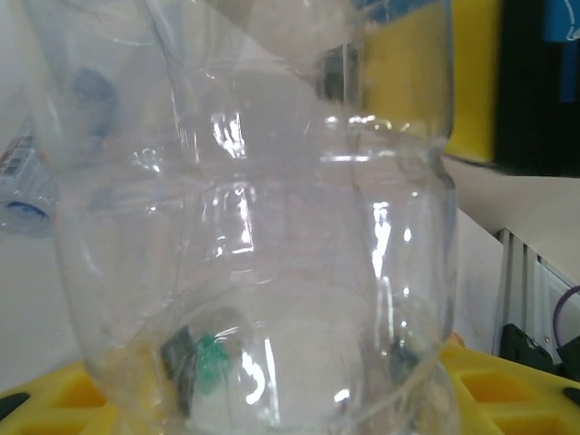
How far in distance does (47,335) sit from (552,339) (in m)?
0.583

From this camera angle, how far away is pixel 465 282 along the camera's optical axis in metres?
0.487

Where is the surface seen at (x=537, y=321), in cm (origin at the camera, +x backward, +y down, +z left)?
(-50.9, 14.3, -34.0)

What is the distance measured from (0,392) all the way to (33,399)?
21.7cm

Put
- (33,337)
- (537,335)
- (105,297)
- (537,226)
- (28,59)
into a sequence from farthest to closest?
(537,226) → (537,335) → (28,59) → (105,297) → (33,337)

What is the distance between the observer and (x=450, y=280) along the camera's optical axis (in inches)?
18.61

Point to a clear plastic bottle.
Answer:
(260, 271)

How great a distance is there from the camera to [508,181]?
58.6 centimetres

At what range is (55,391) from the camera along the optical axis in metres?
0.064

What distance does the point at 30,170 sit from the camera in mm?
255

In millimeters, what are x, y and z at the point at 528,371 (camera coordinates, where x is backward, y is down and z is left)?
(-69, 29, -44)

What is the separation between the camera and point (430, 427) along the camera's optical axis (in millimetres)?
62

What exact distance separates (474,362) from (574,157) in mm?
80

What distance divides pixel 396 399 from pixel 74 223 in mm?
289

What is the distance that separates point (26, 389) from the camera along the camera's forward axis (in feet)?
0.216

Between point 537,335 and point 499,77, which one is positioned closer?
point 499,77

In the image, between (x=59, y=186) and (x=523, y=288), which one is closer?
(x=59, y=186)

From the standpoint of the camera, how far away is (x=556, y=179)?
1.813ft
